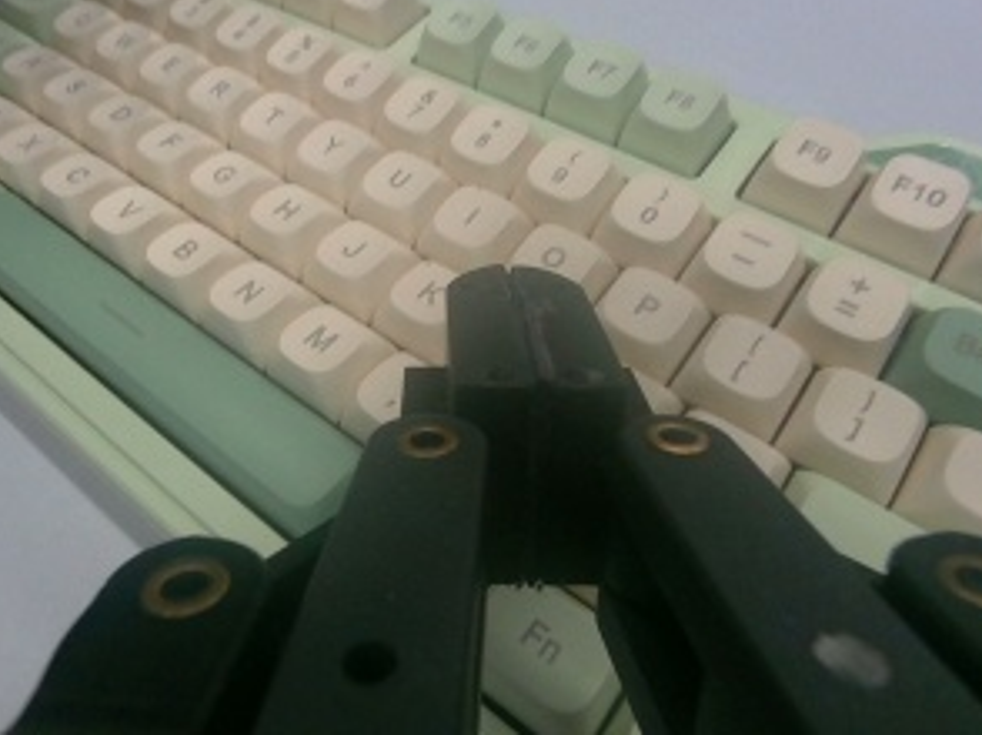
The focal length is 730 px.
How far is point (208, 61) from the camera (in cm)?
17.8
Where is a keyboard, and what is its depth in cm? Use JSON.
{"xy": [175, 172], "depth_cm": 15.5}
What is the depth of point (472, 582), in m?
0.055
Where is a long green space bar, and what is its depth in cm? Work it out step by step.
Location: (268, 446)
Opposite edges: (118, 388), (176, 314)
Size in the image = √((176 - 118)² + (388 - 314)²) = 94 px
Physical size ≈ 1.6 cm
Depth = focal length × physical size / size in the image = 730 × 1.6 / 94 = 12.4 cm
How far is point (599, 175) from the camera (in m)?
0.137
